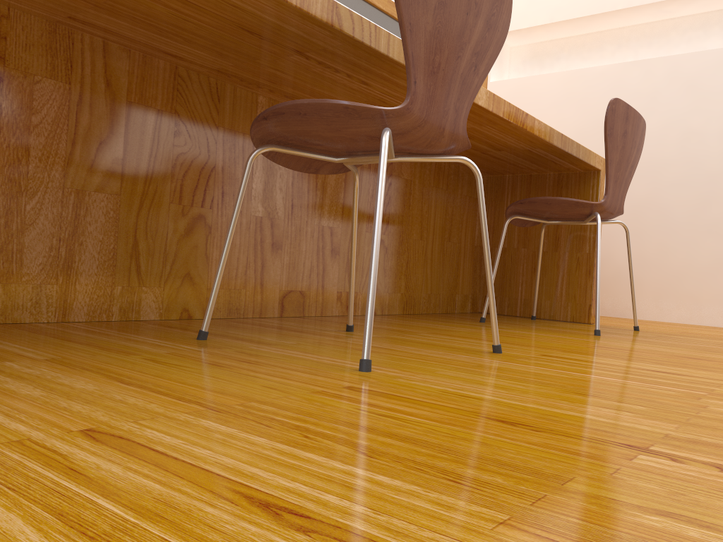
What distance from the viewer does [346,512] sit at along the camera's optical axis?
1.16 feet

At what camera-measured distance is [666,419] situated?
26.4 inches

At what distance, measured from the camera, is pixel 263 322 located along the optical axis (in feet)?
4.83

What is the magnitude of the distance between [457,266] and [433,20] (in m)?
1.48

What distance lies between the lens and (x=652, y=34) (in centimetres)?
310

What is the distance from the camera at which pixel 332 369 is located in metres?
0.86

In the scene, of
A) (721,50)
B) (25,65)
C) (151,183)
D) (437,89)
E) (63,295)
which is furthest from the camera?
(721,50)

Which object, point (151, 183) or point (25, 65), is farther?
point (151, 183)

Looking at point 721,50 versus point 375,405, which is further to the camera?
point 721,50

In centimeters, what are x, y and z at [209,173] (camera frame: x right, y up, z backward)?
(-35, 23, -145)

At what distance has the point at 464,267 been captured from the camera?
2.42 m

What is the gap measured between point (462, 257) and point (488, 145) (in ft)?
1.86

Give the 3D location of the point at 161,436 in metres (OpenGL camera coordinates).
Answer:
(-0.15, -0.13, -0.48)

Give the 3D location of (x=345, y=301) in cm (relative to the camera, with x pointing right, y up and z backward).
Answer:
(-5, -9, -187)

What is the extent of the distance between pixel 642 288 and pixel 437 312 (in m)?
1.17

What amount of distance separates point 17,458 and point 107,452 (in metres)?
0.05

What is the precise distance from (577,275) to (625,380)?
55.9 inches

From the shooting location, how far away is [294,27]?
1105 millimetres

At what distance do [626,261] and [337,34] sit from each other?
2240mm

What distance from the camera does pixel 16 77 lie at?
1.11 metres

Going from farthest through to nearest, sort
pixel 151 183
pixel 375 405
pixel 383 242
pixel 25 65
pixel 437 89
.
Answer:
pixel 383 242
pixel 151 183
pixel 25 65
pixel 437 89
pixel 375 405

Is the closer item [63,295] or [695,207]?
[63,295]

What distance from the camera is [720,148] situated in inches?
106
